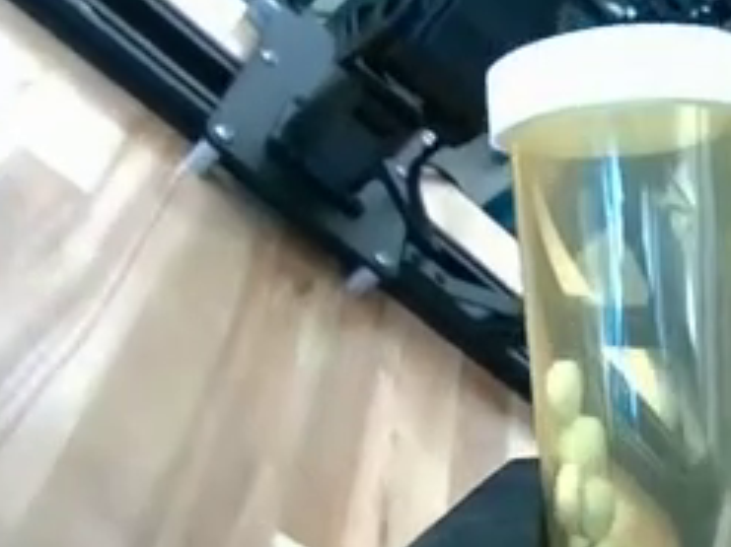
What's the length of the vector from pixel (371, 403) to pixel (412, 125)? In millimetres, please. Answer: 150
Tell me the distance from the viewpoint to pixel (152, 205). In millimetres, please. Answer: 486
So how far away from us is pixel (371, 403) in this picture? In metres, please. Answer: 0.499
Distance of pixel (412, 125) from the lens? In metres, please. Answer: 0.528
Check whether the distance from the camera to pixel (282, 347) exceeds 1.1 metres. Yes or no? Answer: No
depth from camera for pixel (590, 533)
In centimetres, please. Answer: 9.3
